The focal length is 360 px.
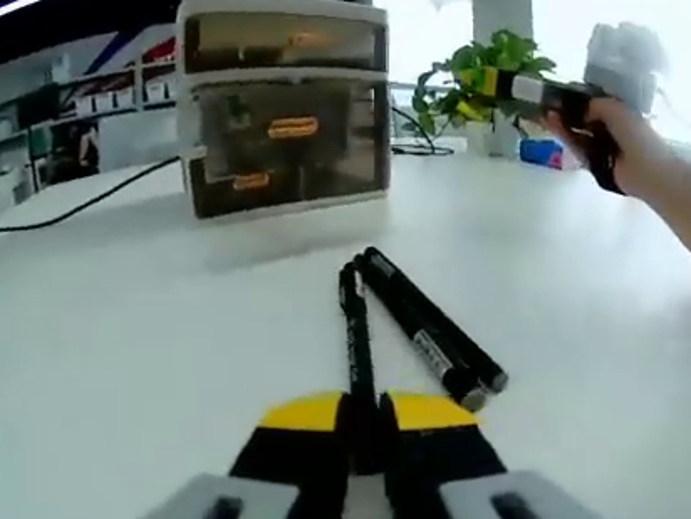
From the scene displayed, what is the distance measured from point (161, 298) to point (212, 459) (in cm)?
12.9

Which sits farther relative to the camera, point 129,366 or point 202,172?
point 202,172

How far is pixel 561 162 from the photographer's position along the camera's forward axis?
693mm

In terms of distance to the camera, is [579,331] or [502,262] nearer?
[579,331]

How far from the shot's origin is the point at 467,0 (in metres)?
2.391

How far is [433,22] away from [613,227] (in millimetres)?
3446

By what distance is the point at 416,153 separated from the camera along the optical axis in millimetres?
829

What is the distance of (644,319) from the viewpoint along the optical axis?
15.7cm

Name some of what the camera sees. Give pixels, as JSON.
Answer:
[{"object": "black cable", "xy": [81, 207]}]

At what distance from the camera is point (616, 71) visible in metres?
0.182

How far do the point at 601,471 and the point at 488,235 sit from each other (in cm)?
23.8

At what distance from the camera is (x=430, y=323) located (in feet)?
0.517

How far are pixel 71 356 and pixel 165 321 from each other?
2.37 inches

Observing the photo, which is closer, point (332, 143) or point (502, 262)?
point (502, 262)

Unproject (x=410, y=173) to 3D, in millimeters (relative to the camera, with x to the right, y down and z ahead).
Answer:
(109, -143, 575)

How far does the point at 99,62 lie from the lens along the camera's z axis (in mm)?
3527

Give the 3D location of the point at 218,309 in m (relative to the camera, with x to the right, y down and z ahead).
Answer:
(-0.072, 0.029, 0.190)

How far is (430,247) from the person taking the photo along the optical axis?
0.893ft
